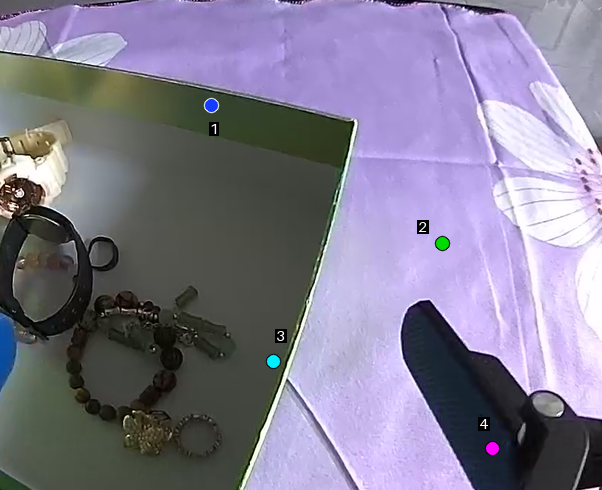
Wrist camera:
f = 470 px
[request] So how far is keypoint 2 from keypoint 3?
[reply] roughly 12.3 cm
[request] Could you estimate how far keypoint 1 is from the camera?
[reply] roughly 22.7 cm
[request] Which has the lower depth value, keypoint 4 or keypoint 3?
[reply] keypoint 4
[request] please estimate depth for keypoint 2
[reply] roughly 27.4 cm
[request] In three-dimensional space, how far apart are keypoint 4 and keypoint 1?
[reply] roughly 20.3 cm
